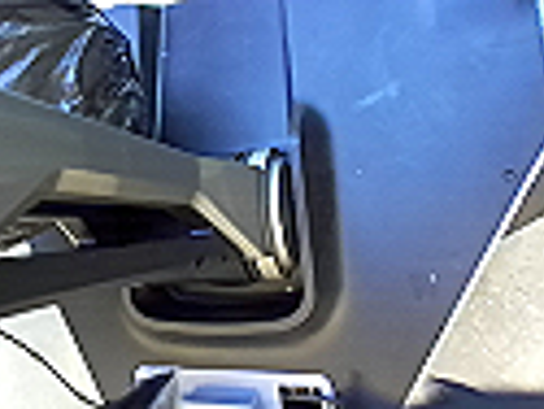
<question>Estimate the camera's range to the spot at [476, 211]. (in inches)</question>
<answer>14 in</answer>
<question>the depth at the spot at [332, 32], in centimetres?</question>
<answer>41 cm</answer>
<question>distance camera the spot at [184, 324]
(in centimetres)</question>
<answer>40 cm</answer>
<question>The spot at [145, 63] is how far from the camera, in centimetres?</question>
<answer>50 cm</answer>
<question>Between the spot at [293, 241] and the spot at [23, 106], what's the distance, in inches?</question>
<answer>10 in</answer>
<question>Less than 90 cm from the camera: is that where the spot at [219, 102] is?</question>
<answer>yes</answer>
